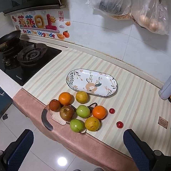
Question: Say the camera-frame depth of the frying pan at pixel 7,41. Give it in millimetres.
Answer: About 707 millimetres.

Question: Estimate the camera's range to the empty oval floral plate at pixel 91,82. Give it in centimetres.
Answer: About 59.9 centimetres.

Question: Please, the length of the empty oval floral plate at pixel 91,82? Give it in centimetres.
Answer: About 28.5 centimetres.

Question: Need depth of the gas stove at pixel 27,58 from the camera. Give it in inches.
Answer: About 28.5 inches.

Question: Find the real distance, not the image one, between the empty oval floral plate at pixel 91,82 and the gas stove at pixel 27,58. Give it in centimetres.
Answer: About 52.0 centimetres.

